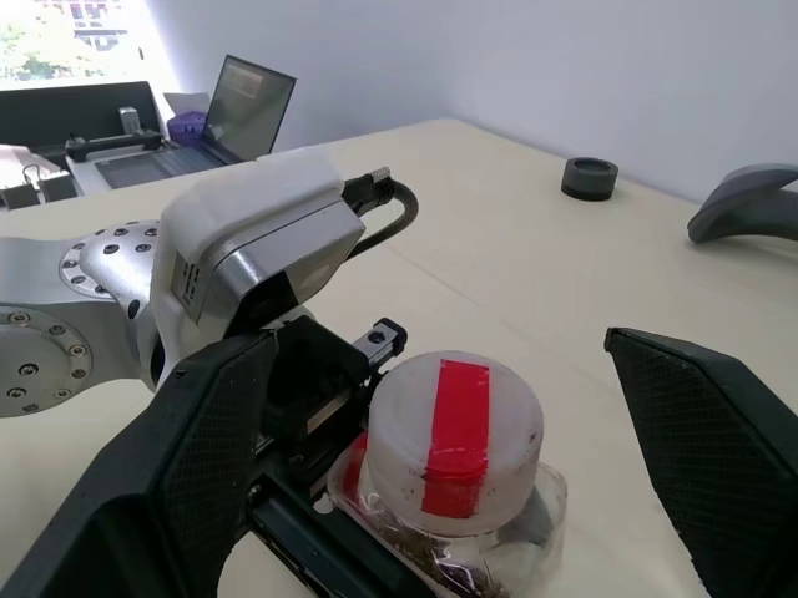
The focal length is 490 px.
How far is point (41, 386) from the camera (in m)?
0.183
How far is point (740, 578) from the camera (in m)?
0.065
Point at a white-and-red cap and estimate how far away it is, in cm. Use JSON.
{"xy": [455, 422], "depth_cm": 10.6}
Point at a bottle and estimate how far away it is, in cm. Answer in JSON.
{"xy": [444, 480], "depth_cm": 9.8}
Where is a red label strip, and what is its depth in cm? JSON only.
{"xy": [458, 449], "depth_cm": 10.1}
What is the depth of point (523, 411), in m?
0.107
